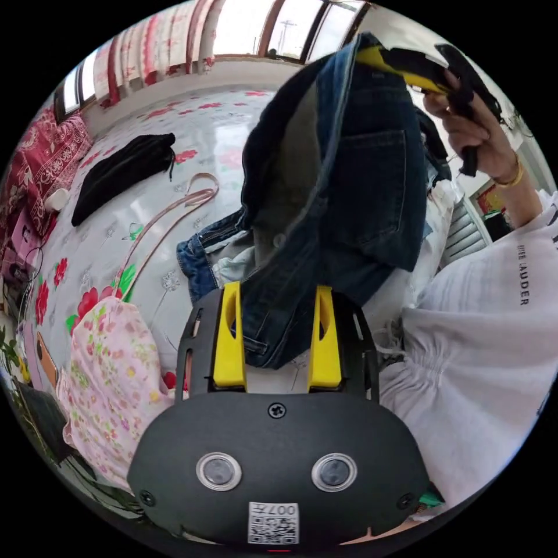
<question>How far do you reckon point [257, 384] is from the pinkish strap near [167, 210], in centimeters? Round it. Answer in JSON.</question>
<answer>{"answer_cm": 42}</answer>
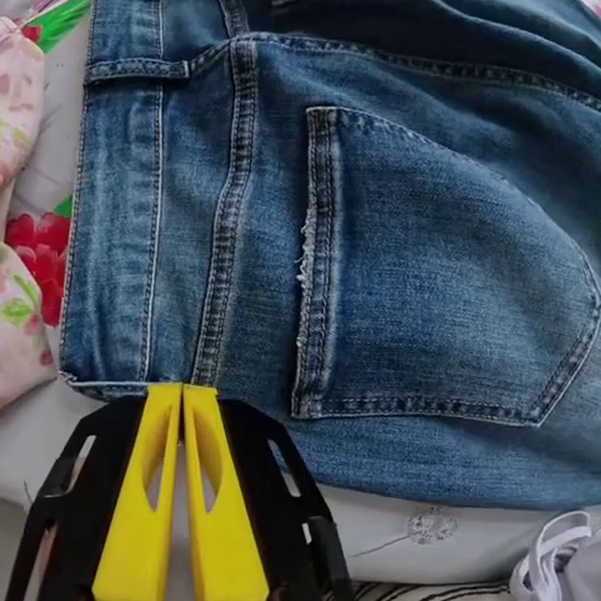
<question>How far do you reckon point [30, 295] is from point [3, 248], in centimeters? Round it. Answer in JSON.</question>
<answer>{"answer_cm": 4}</answer>
